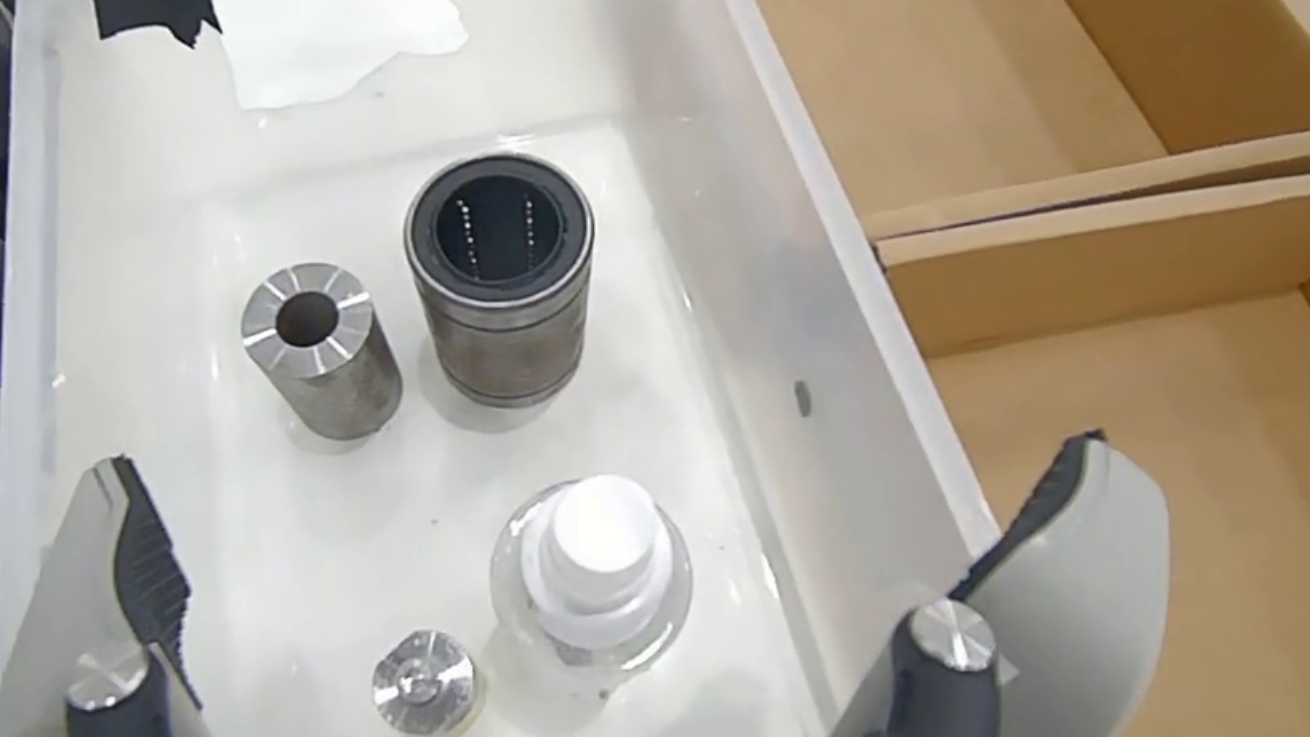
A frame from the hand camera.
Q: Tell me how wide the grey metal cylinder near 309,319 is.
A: 0.035 m.
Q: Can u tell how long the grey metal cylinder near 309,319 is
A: 0.058 m.
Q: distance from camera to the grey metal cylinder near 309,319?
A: 0.226 m.
